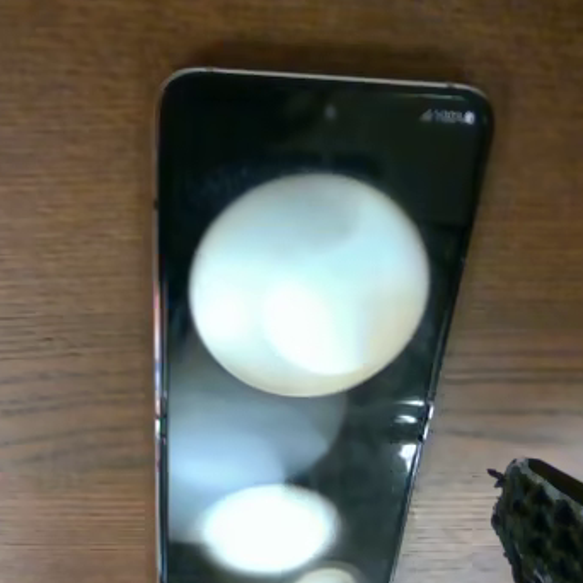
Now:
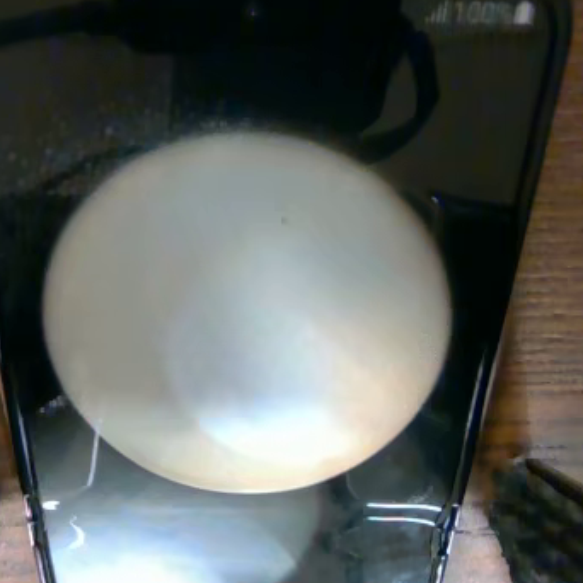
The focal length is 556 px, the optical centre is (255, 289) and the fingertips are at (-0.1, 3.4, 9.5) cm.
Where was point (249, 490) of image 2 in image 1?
[302, 394]
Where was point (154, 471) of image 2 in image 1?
[245, 381]
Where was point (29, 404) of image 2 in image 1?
[177, 338]
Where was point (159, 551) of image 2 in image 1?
[241, 437]
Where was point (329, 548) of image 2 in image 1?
[350, 436]
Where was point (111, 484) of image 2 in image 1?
[217, 392]
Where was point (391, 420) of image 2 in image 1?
[392, 345]
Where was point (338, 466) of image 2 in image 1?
[358, 377]
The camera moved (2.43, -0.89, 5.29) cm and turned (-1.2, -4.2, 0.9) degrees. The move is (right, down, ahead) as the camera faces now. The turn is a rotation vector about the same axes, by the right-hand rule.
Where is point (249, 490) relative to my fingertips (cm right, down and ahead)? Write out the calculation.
Match in image 1: (302, 394)
Lens distortion: small
With the camera's turn undone = (302, 394) rotated by (1.2, 4.2, -0.9) degrees = (345, 382)
Parallax in y = 382 - 490 = -108 px
Pixels from centre = 382 - 289 = 93 px
Depth = (focal length × move down - pixels from centre × move ahead) / parallax = (556 × (-0.89) - 93 × 5.29) / (-108) = (-494.84 - 491.97) / (-108) = -986.81 / (-108) = 9.1 cm
Right of the camera = (x - centre x) × depth / focal length = (249 - 255) × 9.1 / 556 = -0.1 cm
Down from the camera = (y - centre y) × depth / focal length = (490 - 289) × 9.1 / 556 = 3.3 cm
From the fingertips = (right, down, depth) - fingertips = (-0.1, 3.3, 9.1) - (-0.1, 3.4, 9.5) = (0.0, -0.1, -0.4) cm
If I closed now, would that point be between the fingertips? yes
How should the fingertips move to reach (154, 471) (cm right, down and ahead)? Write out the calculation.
Match in image 1: (245, 381)
Lens distortion: small
With the camera's turn undone = (245, 381) rotated by (1.2, 4.2, -0.9) degrees = (287, 369)
Parallax in x = 287 - 154 = 133 px
Pixels from centre = 287 - 255 = 32 px
Depth = (focal length × move right - pixels from centre × move ahead) / parallax = (556 × 2.43 - 32 × 5.29) / 133 = (1351.08 - 169.28) / 133 = 1181.8 / 133 = 8.9 cm
Right of the camera = (x - centre x) × depth / focal length = (154 - 255) × 8.9 / 556 = -1.6 cm
Down from the camera = (y - centre y) × depth / focal length = (471 - 289) × 8.9 / 556 = 2.9 cm
From the fingertips = (right, down, depth) - fingertips = (-1.6, 2.9, 8.9) - (-0.1, 3.4, 9.5) = (-1.5, -0.5, -0.6) cm
If I closed now, would that point be between the fingertips? yes
